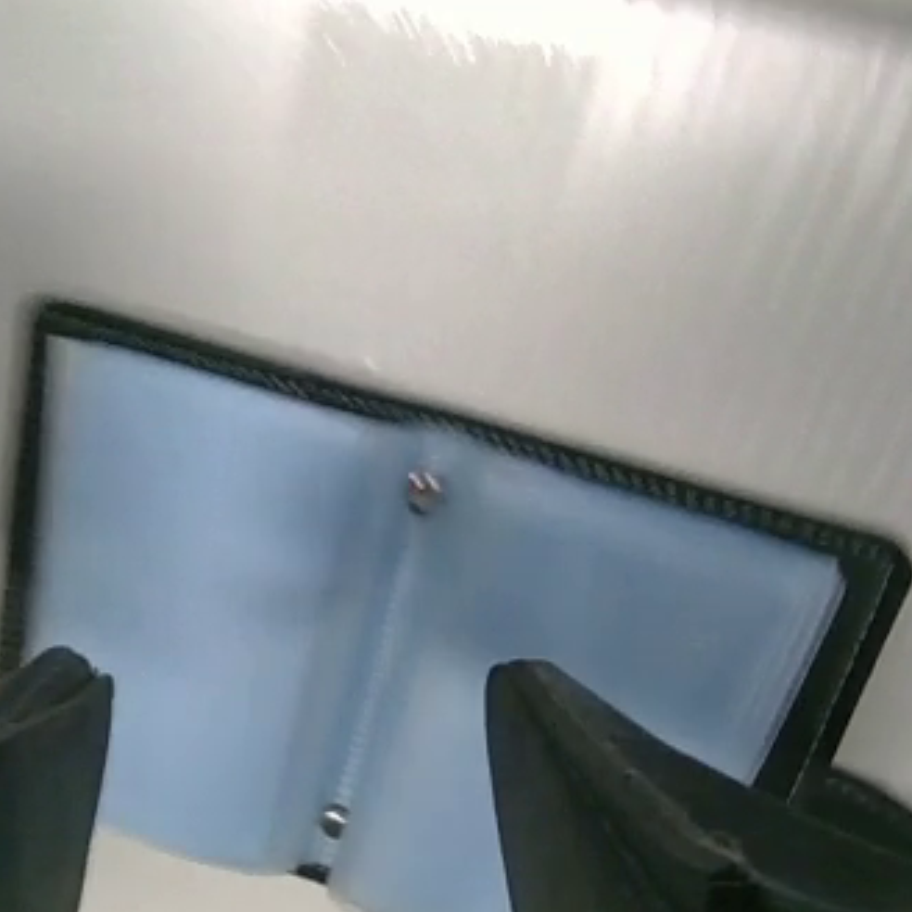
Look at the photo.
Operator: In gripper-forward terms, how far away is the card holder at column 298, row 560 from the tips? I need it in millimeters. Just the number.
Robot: 46
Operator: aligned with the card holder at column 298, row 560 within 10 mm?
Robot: no
